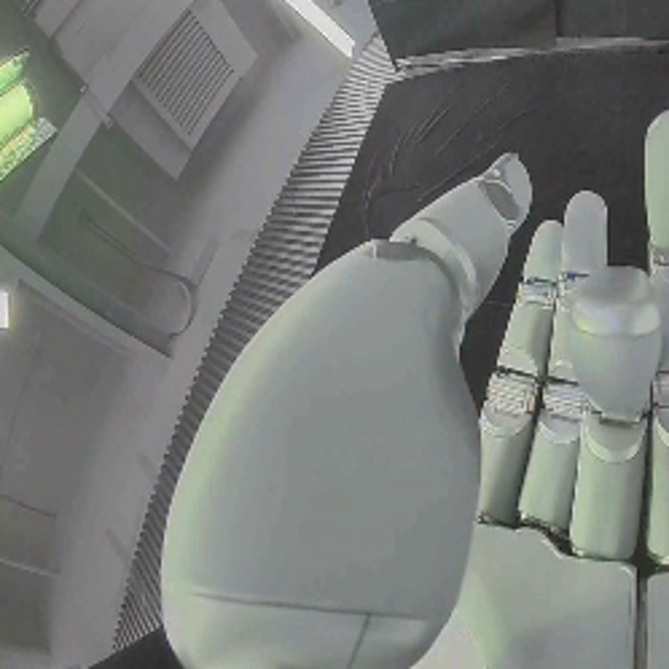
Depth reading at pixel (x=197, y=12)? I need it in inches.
around 56.9 in
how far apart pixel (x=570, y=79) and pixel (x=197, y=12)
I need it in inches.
around 64.3 in
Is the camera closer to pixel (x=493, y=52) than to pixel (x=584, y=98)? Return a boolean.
false
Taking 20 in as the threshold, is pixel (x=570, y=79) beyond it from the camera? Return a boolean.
true
